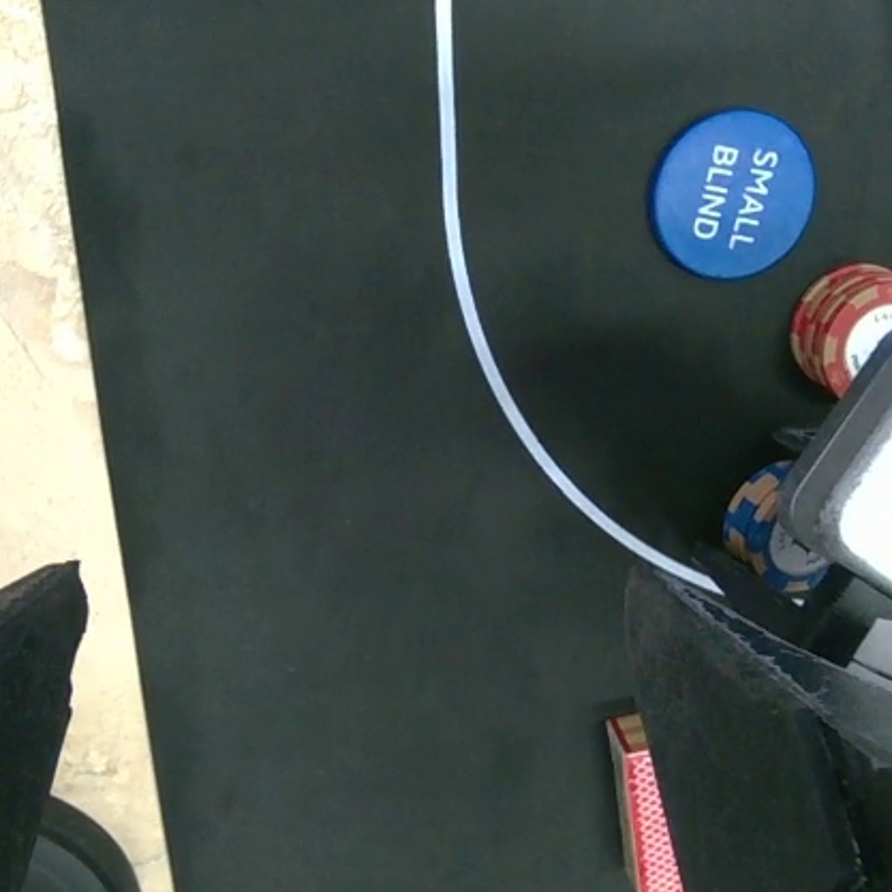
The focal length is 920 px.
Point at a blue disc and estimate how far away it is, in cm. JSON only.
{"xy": [732, 197], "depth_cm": 26.9}
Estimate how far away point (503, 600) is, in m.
0.307
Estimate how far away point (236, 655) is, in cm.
30.5
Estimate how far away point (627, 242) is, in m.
0.275
